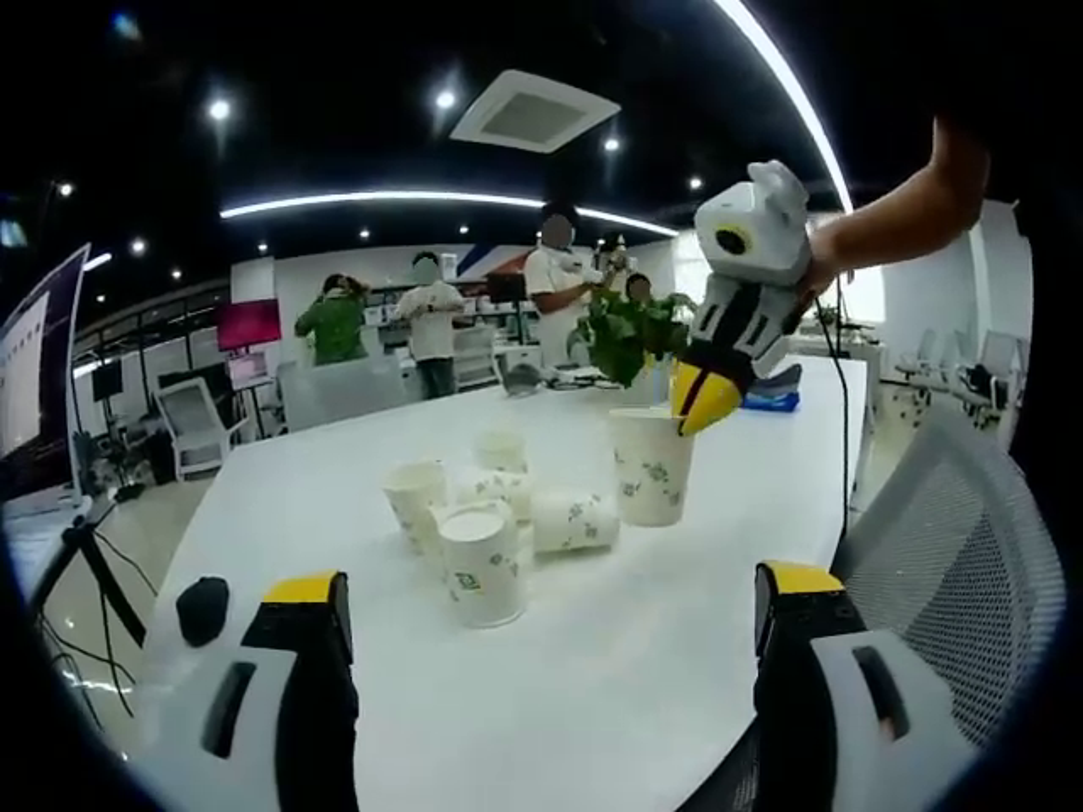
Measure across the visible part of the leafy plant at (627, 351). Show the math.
Actual size: about 22.2 cm
Edge pixels: (626, 386), (630, 302)
Size in pixels = sqrt((630 - 626)^2 + (386 - 302)^2) = 84 px
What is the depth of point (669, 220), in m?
5.405
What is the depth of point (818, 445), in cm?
50.6
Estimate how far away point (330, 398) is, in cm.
103.3
